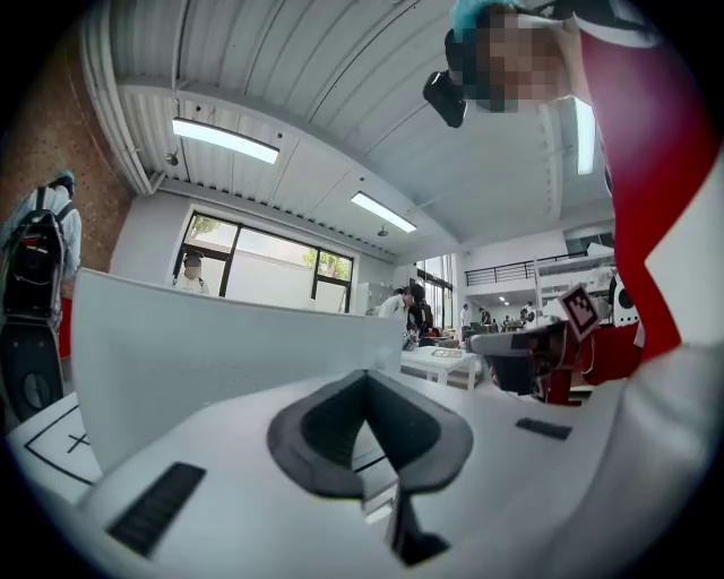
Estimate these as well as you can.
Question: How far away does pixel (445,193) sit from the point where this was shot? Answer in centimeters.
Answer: around 212.0 cm

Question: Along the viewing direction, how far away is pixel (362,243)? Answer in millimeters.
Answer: around 3920 mm

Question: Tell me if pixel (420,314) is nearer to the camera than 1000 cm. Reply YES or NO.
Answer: YES

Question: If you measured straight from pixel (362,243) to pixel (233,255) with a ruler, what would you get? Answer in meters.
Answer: around 2.673 m

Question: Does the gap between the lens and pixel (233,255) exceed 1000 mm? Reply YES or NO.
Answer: YES

